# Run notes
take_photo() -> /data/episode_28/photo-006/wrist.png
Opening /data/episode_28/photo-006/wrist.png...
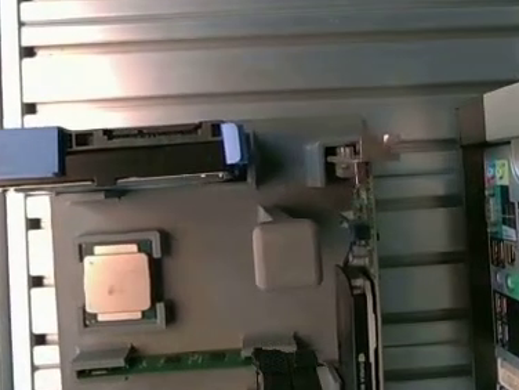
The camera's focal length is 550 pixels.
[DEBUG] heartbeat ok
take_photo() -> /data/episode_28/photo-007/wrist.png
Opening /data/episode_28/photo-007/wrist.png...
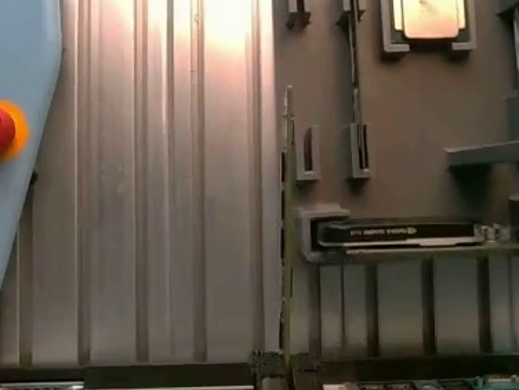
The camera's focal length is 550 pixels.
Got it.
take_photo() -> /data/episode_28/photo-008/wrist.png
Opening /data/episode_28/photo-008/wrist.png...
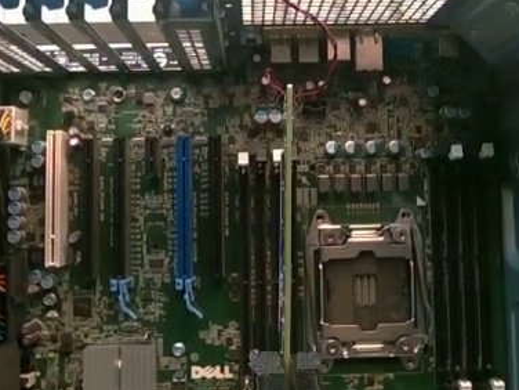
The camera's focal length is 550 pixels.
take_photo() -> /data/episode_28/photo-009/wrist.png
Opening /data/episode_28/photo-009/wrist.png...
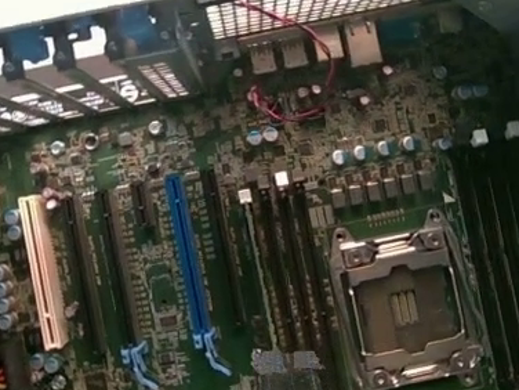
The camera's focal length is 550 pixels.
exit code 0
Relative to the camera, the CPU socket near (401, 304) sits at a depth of 0.32 metres.
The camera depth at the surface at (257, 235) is 0.32 metres.
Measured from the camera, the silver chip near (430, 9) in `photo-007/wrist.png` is 0.36 metres away.
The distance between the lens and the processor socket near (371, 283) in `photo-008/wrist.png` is 0.36 metres.
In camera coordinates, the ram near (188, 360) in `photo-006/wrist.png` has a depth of 0.36 metres.
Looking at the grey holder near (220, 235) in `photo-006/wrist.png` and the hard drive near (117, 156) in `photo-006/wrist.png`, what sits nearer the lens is the hard drive.
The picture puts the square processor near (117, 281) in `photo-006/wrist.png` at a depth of 0.36 metres.
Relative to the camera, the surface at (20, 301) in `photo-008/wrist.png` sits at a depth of 0.34 metres.
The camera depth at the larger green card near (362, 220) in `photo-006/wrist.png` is 0.31 metres.
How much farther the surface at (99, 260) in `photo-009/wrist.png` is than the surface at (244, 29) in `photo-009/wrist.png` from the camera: 0.05 metres.
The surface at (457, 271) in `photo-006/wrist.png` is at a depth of 0.39 metres.
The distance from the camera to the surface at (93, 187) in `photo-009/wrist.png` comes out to 0.32 metres.
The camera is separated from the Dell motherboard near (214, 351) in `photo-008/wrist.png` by 0.36 metres.
